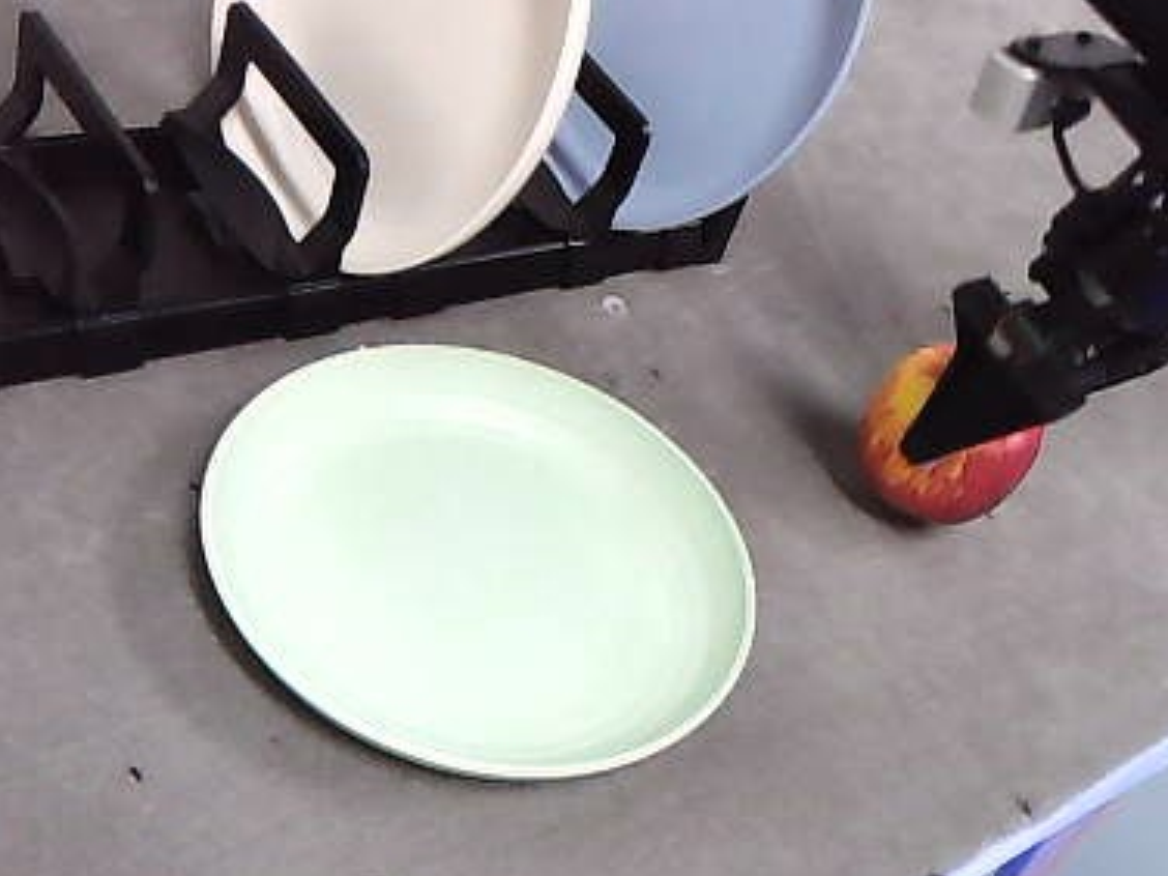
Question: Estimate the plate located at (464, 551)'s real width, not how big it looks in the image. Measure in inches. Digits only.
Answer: 7.8

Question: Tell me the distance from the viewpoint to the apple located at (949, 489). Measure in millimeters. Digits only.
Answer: 594

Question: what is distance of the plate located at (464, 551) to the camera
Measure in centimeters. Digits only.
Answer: 51.7

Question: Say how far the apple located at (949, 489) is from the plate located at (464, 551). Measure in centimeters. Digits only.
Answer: 21.1

